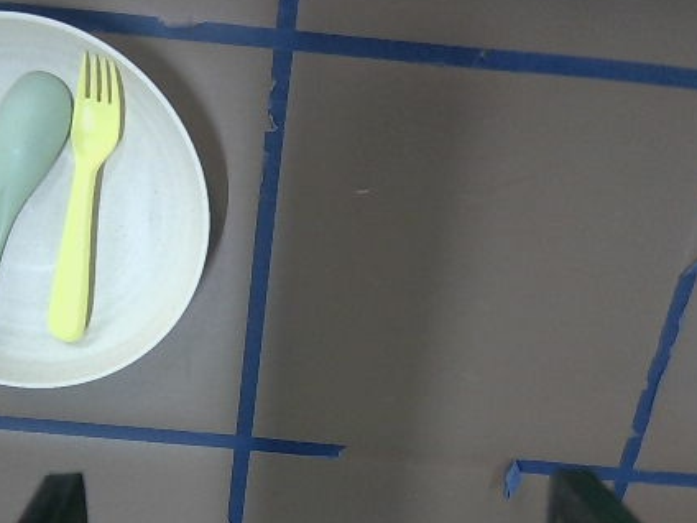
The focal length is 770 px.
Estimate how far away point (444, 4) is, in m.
0.379
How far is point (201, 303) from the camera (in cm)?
44.2
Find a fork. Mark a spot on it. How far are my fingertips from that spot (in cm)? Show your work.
Where the fingertips would meet: at (315, 488), depth: about 15.9 cm
Fork: at (99, 91), depth: about 38.7 cm
Ahead = object depth - fingertip depth = 38.7 - 15.9 = 22.8 cm
Right of the fingertips: about -9.2 cm
Down from the fingertips: about -14.4 cm
Distance = sqrt(ahead^2 + right^2 + down^2) = sqrt(22.8^2 + (-9.2)^2 + (-14.4)^2) = 28.5 cm
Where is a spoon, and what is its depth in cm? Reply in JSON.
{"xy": [33, 122], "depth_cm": 39.5}
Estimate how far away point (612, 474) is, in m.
0.477
